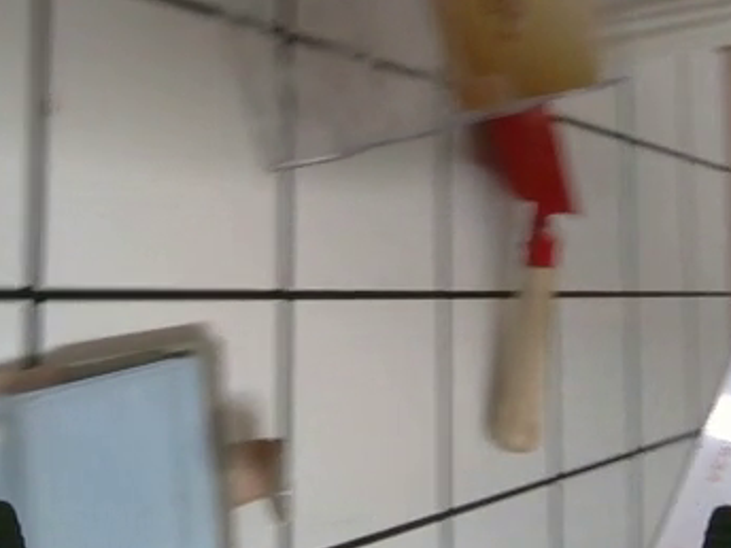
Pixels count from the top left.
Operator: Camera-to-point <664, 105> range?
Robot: Approximately 58.8 centimetres.
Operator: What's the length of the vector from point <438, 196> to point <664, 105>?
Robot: It comes to 27.8 centimetres.
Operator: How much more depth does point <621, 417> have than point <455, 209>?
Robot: About 12.7 centimetres.
